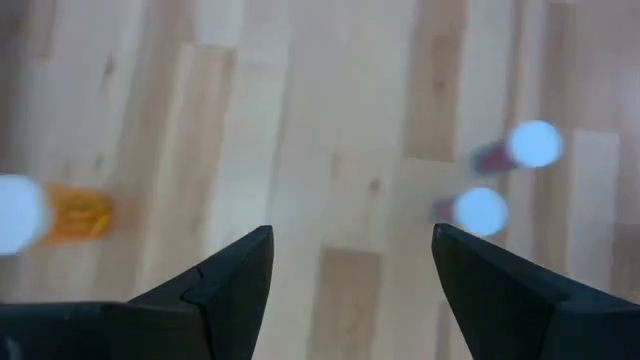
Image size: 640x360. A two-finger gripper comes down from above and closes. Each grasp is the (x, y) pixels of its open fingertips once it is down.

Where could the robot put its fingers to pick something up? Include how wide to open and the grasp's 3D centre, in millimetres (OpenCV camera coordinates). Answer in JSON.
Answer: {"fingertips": [[457, 176], [462, 250]], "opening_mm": 47, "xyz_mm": [88, 19, 207]}

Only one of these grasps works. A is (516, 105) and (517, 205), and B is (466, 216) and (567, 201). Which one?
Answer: A

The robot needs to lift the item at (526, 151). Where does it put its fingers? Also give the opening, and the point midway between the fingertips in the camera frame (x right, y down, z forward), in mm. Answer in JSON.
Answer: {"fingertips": [[492, 120], [521, 188]], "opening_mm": 48, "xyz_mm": [120, -19, 211]}

